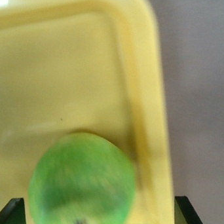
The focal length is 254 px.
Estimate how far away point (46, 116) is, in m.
0.203
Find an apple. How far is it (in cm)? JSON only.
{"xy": [83, 190], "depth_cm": 16.6}
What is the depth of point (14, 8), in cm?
14.5
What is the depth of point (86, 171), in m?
0.174
